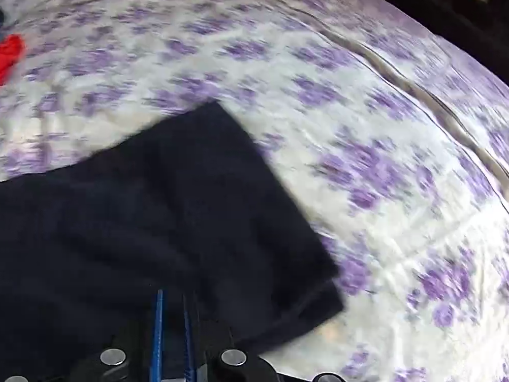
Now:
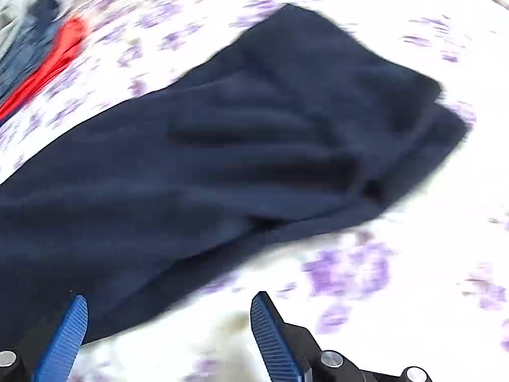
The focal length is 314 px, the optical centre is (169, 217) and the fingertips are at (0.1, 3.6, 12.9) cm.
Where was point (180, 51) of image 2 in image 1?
[93, 120]
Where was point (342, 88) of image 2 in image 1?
[233, 234]
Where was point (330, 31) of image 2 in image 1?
[241, 150]
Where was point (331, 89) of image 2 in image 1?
[222, 231]
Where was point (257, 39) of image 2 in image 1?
[167, 140]
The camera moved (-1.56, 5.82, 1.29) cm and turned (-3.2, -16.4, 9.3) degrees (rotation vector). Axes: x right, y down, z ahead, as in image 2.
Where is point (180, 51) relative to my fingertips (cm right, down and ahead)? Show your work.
Same point in image 1: (93, 120)
Lens distortion: too large to triangulate
Estimated depth ~ 26.9 cm
Right of the camera ~ 1.1 cm
Down from the camera ~ -15.8 cm
From the fingertips = (right, down, depth) - fingertips = (1.1, -15.8, 26.9) - (0.1, 3.6, 12.9) = (1.0, -19.4, 14.0) cm
Would closing now pinch that exact spot? no
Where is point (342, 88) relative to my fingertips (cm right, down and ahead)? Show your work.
Same point in image 1: (233, 234)
Lens distortion: too large to triangulate
Estimated depth ~ 14.1 cm
Right of the camera ~ 9.4 cm
Down from the camera ~ -7.0 cm
From the fingertips = (right, down, depth) - fingertips = (9.4, -7.0, 14.1) - (0.1, 3.6, 12.9) = (9.3, -10.6, 1.2) cm
Would closing now pinch that exact spot? no
